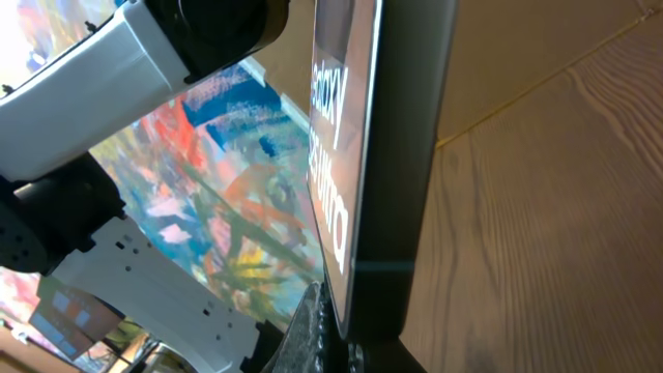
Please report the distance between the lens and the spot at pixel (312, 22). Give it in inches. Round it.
About 27 inches
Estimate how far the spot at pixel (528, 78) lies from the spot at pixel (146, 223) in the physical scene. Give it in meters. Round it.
About 1.35 meters
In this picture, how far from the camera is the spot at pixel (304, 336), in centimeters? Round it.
About 7 centimeters
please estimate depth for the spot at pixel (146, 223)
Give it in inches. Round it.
About 52 inches
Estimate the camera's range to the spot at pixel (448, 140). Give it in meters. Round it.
About 0.76 meters
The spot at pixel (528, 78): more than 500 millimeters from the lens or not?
Yes
